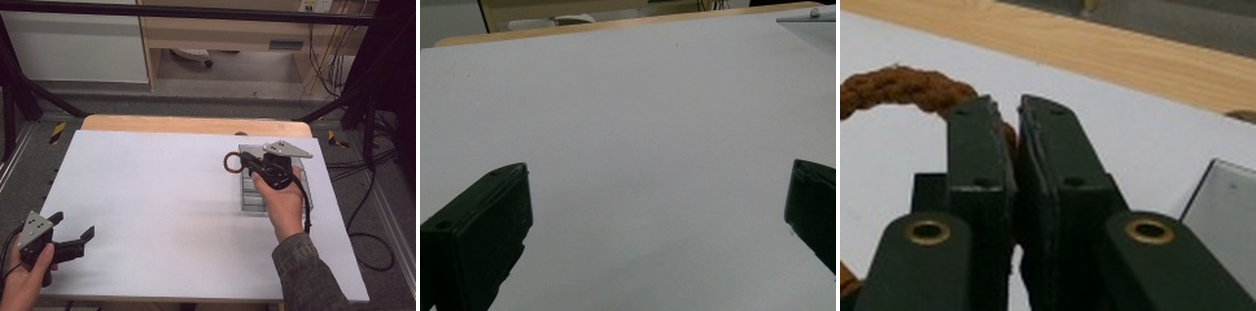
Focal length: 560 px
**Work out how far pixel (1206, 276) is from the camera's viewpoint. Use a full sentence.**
Pixel (1206, 276) is at a depth of 6.5 centimetres.

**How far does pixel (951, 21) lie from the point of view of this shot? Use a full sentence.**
Measured from the camera, pixel (951, 21) is 48.0 centimetres away.

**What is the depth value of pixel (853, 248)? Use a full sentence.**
From the viewpoint of this photo, pixel (853, 248) is 28.7 centimetres away.

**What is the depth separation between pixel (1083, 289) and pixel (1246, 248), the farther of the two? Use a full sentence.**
The additional distance from the camera to pixel (1246, 248), beyond pixel (1083, 289), is 21.1 centimetres.

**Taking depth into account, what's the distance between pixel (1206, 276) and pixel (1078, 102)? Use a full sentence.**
Between pixel (1206, 276) and pixel (1078, 102), the distance is 30.8 centimetres.

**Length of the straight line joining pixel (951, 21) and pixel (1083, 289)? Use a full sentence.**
The estimated distance from pixel (1083, 289) to pixel (951, 21) is 43.3 centimetres.

